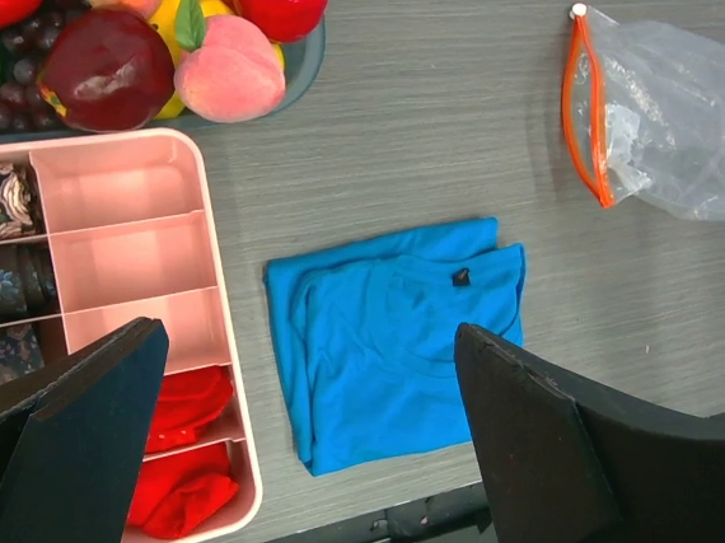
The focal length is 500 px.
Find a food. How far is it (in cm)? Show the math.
Pixel: (102, 85)
Edges: (64, 121), (150, 28)
Apparent size = √((150 − 64)² + (121 − 28)²) = 127 px
Real size ≈ 8.5 cm
Depth = focal length × real size / apparent size = 500 × 8.5 / 127 = 33.5 cm
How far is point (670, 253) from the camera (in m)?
0.588
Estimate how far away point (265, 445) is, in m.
0.461
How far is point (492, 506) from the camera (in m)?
0.118
